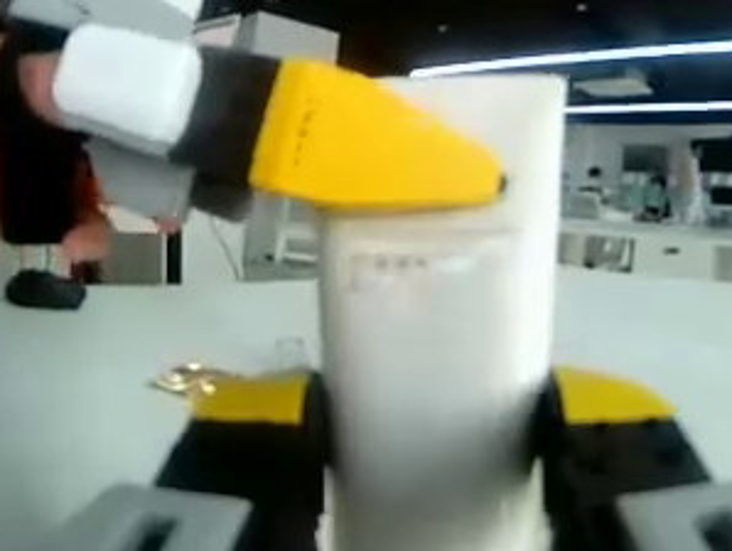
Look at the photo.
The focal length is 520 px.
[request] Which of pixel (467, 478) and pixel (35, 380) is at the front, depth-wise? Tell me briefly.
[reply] Pretty sure it's pixel (467, 478).
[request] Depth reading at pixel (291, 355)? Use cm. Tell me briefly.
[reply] 39.9 cm or so.
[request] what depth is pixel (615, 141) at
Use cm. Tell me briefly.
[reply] Pixel (615, 141) sits about 498.2 cm away.
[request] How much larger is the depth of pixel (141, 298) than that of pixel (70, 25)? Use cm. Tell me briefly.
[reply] Estimated 47.8 cm.
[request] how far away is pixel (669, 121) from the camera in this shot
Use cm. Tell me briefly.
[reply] I'd say 462.8 cm.
